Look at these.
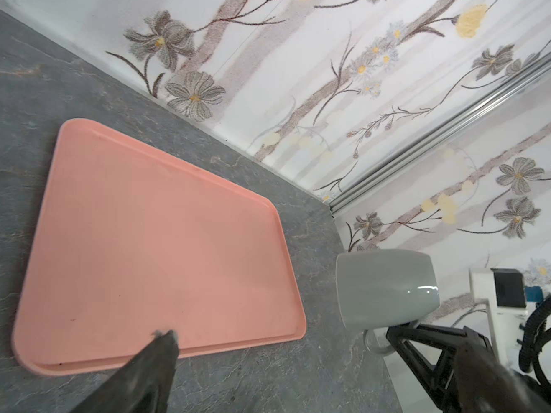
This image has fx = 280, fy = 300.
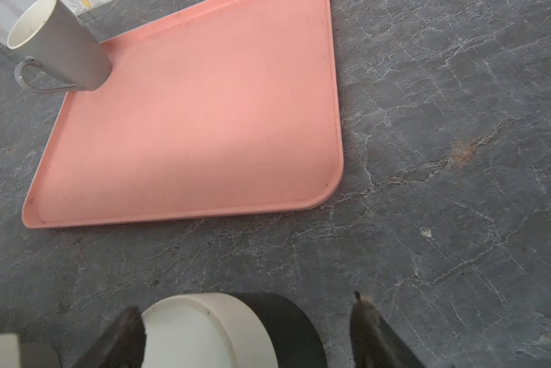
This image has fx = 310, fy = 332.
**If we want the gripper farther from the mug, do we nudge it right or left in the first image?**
Left.

